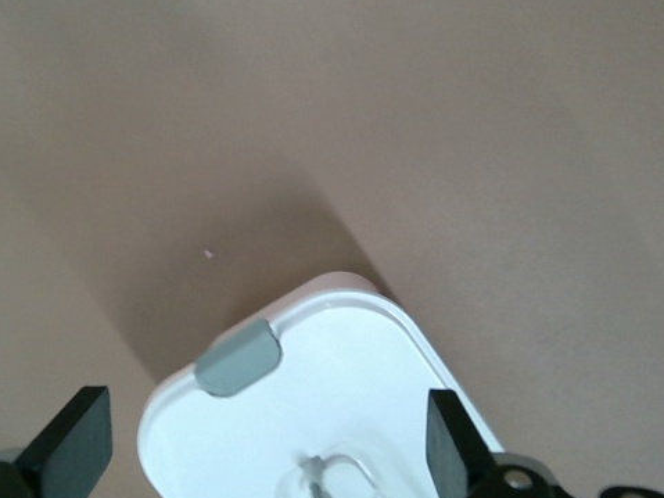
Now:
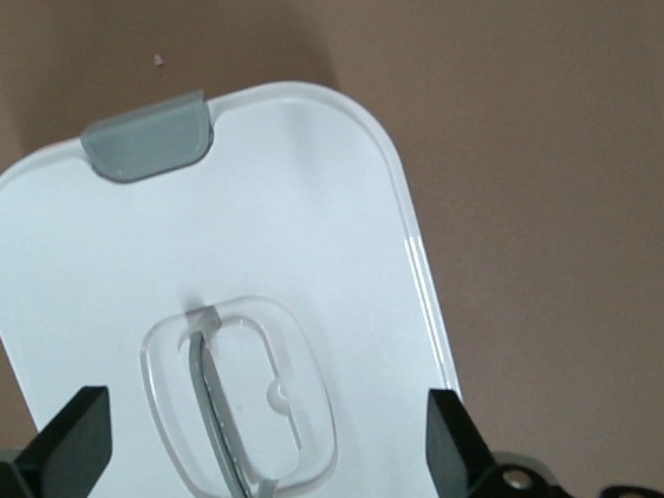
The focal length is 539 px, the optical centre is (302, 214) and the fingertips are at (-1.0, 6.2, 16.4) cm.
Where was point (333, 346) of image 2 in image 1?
[408, 457]
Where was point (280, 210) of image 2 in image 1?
[342, 382]
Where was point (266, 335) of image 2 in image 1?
[359, 462]
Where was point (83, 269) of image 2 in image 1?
[221, 458]
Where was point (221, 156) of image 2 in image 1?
[291, 360]
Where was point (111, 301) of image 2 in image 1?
[246, 473]
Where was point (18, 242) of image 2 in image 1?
[173, 454]
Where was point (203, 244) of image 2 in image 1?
[297, 418]
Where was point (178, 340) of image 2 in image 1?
[299, 483]
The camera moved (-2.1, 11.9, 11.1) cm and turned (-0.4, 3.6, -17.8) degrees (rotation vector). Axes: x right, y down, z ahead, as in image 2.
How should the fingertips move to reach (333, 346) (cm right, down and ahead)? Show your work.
Same point in image 1: (408, 457)
Lens distortion: small
Corrected for the turn = (408, 457) rotated by (0.4, -3.6, 17.8) degrees = (296, 467)
Disparity in y = 467 − 346 = 121 px
Pixels from centre = 467 − 214 = 253 px
Depth = (focal length × move down − pixels from centre × move ahead) / disparity = (539 × 11.9 − 253 × 11.1) / 121 = (6414.1 − 2808.3) / 121 = 3605.8 / 121 = 29.8 cm
Right of the camera = (x − centre x) × depth / focal length = (333 − 302) × 29.8 / 539 = 1.7 cm
Down from the camera = (y − centre y) × depth / focal length = (346 − 214) × 29.8 / 539 = 7.3 cm
From the fingertips = (right, down, depth) − fingertips = (1.7, 7.3, 29.8) − (-1.0, 6.2, 16.4) = (2.7, 1.1, 13.4) cm
Between the fingers? no
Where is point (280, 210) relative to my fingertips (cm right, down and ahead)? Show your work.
Same point in image 1: (342, 382)
Lens distortion: small
Corrected for the turn = (342, 382) rotated by (0.4, -3.6, 17.8) degrees = (256, 377)
Disparity in y = 377 − 210 = 167 px
Pixels from centre = 377 − 214 = 163 px
Depth = (focal length × move down − pixels from centre × move ahead) / disparity = (539 × 11.9 − 163 × 11.1) / 167 = (6414.1 − 1809.3) / 167 = 4604.8 / 167 = 27.6 cm
Right of the camera = (x − centre x) × depth / focal length = (280 − 302) × 27.6 / 539 = -1.1 cm
Down from the camera = (y − centre y) × depth / focal length = (210 − 214) × 27.6 / 539 = -0.2 cm
From the fingertips = (right, down, depth) − fingertips = (-1.1, -0.2, 27.6) − (-1.0, 6.2, 16.4) = (-0.1, -6.4, 11.2) cm
Between the fingers? no
